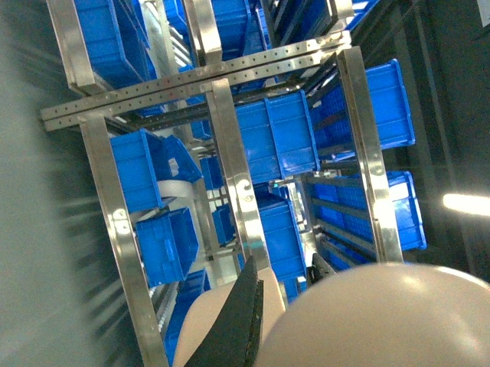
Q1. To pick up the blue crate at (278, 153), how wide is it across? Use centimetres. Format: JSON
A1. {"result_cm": 29.5}

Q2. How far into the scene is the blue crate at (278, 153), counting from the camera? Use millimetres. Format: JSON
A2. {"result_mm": 1311}

